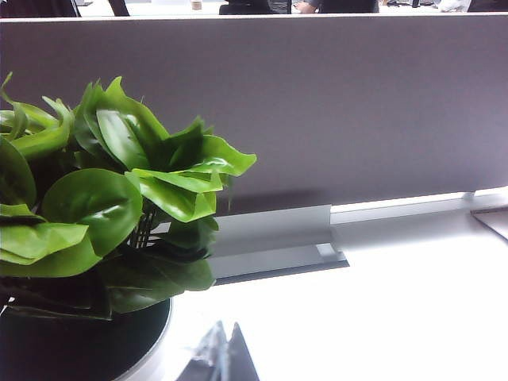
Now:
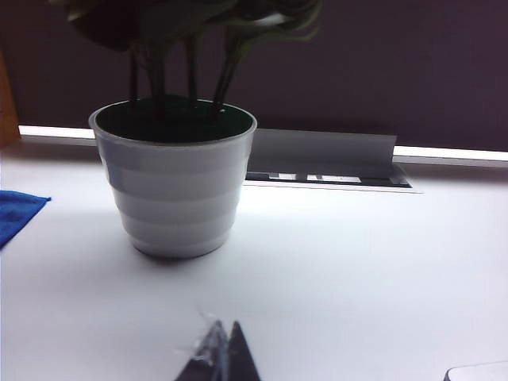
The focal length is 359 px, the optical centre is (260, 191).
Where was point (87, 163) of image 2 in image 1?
hidden
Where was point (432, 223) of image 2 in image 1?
[370, 324]
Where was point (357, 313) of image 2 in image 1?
out of view
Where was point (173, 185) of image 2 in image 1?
out of view
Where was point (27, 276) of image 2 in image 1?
out of view
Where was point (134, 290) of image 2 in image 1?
out of view
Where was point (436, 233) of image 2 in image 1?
[374, 341]
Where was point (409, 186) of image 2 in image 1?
[348, 264]
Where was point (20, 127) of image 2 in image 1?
out of view
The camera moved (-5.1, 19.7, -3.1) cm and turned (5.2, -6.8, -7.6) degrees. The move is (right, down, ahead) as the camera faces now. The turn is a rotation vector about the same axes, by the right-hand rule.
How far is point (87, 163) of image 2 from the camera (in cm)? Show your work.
Match in image 1: hidden, so can't triangulate
Depth by eye ≈ 57.5 cm
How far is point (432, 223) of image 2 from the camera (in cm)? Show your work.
Match in image 1: (370, 324)
Lens distortion: small
Without the rotation = (370, 324) rotated by (-5.2, 6.8, 7.6) degrees = (401, 387)
Disparity in y = 387 - 223 = 164 px
Pixels from centre = 387 - 191 = 196 px
Depth = (focal length × move down - pixels from centre × move ahead) / disparity = (359 × 19.7 - 196 × (-3.1)) / 164 = (7072.3 - (-607.6)) / 164 = 7679.9 / 164 = 46.8 cm
